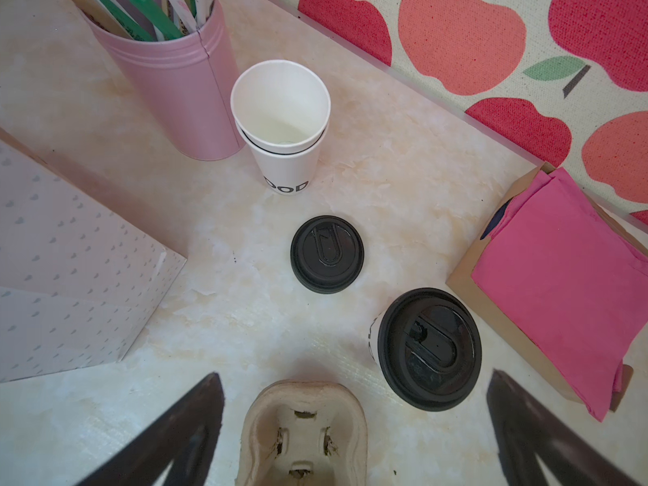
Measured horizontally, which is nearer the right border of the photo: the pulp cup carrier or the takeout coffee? The takeout coffee
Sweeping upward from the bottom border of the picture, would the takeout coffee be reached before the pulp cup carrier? No
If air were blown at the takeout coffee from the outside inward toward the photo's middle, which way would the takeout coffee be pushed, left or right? Left
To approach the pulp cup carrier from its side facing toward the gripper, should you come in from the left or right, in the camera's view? Right
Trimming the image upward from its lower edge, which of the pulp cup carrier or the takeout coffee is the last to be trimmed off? The takeout coffee
